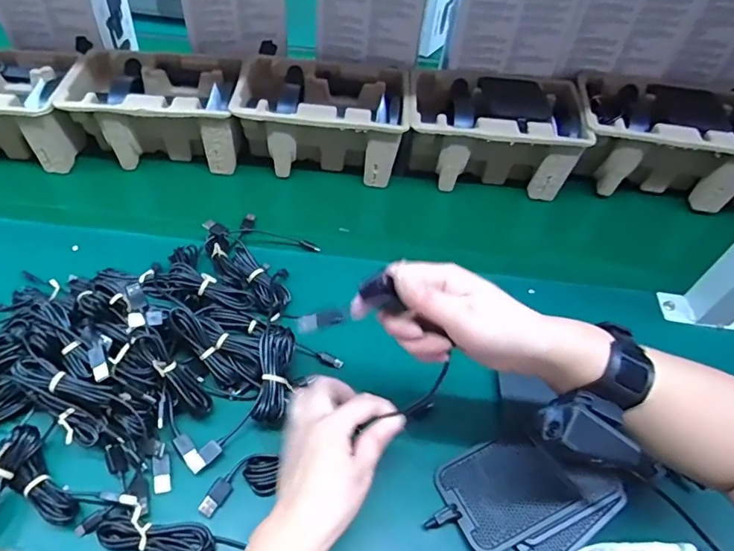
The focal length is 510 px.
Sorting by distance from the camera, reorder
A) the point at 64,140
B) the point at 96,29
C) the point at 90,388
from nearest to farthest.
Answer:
the point at 90,388 < the point at 64,140 < the point at 96,29

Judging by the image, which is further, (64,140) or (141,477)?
(64,140)

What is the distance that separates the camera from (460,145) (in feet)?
2.112

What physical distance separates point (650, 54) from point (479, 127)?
0.895 ft

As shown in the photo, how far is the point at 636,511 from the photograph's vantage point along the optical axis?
0.444 m

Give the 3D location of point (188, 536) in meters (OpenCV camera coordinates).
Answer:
(-0.143, 0.207, 0.399)

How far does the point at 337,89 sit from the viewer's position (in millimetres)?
701

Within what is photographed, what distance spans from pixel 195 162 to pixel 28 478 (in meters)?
0.445

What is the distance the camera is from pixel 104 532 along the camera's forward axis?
0.388 metres

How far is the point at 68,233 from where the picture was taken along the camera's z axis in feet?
1.944

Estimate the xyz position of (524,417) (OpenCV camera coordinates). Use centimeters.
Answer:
(14.4, 13.2, 49.0)

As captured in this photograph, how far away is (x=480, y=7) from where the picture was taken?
64.8 cm

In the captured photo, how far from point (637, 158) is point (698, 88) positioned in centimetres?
16.7

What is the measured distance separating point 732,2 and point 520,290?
18.11 inches

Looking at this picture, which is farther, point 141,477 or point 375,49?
point 375,49

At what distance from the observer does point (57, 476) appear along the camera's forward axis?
421 millimetres

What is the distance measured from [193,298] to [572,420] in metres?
0.368

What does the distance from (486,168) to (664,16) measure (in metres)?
0.285

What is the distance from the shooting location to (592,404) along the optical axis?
365 millimetres

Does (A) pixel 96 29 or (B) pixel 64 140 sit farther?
(A) pixel 96 29

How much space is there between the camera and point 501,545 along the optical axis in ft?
1.388

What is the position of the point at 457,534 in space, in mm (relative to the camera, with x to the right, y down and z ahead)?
(73, 213, 432)

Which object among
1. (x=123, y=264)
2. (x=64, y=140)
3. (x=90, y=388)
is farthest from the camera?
(x=64, y=140)
